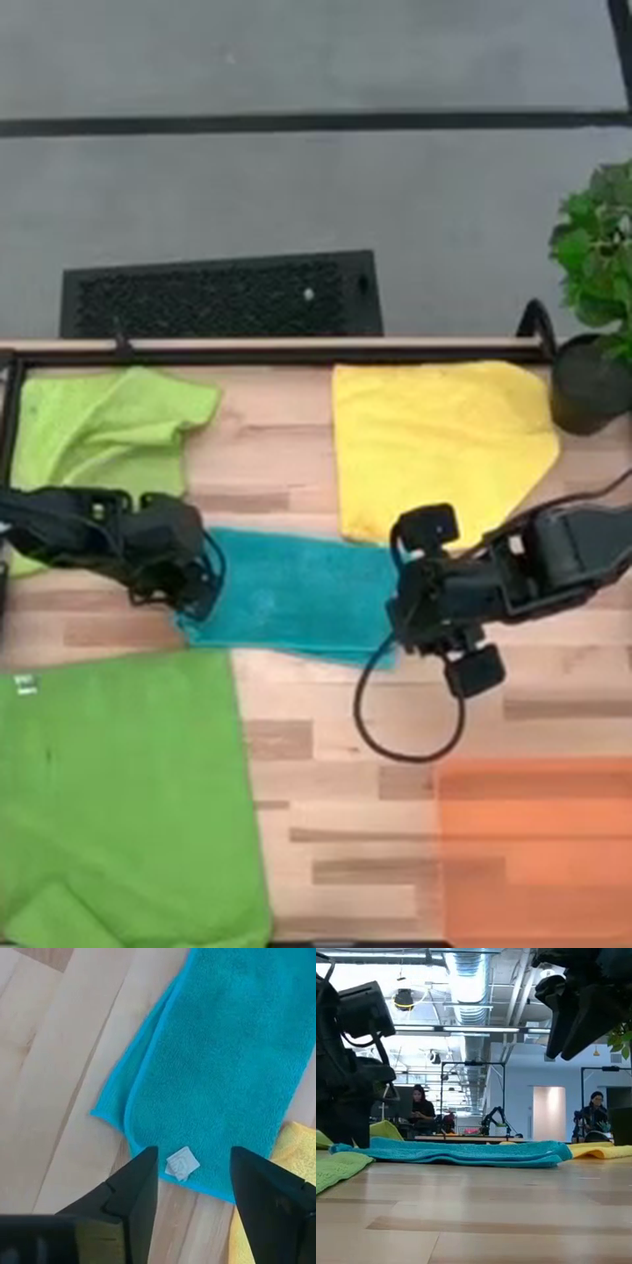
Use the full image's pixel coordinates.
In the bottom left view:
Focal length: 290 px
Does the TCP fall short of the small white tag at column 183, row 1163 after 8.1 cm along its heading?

Yes.

